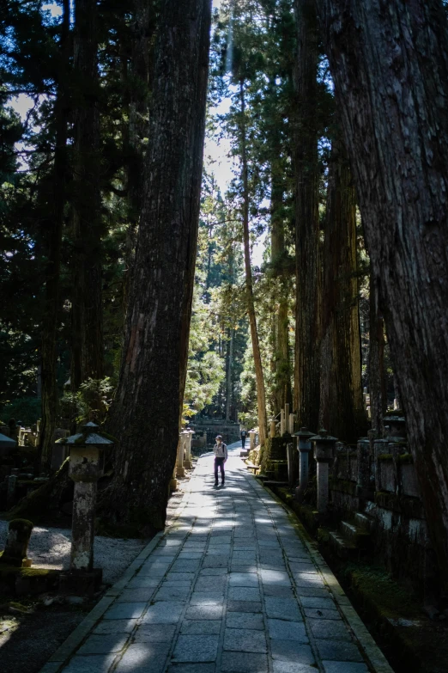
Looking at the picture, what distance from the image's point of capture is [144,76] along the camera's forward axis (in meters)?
14.4

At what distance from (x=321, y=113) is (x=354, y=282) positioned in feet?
11.9

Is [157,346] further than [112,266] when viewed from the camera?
No

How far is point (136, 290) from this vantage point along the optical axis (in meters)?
9.39

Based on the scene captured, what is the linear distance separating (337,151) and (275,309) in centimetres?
1106

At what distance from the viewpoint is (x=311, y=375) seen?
15094mm

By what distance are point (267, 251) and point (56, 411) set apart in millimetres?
19944

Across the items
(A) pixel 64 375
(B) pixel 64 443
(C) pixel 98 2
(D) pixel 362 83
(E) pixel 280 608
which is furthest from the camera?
(A) pixel 64 375

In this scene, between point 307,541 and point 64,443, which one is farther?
point 307,541

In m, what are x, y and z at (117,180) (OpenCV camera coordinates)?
(-3.29, -4.78, 18.08)

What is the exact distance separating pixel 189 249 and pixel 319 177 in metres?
7.39

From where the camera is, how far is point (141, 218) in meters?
9.78

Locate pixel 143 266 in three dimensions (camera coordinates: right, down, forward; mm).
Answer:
(-1290, -1118, 9453)

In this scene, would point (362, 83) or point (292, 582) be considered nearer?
point (362, 83)

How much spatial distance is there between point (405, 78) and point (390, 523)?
4.44 meters

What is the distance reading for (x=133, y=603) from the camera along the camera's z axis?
477 cm

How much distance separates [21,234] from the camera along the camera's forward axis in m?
11.0

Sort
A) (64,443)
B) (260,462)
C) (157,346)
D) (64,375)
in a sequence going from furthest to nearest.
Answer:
(64,375)
(260,462)
(157,346)
(64,443)

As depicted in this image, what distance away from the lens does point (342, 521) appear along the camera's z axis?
767 centimetres

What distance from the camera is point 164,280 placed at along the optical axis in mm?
9344

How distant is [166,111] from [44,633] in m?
8.23

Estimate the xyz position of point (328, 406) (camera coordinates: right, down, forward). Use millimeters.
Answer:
(2267, 1530, 12781)

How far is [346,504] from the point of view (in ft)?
26.5
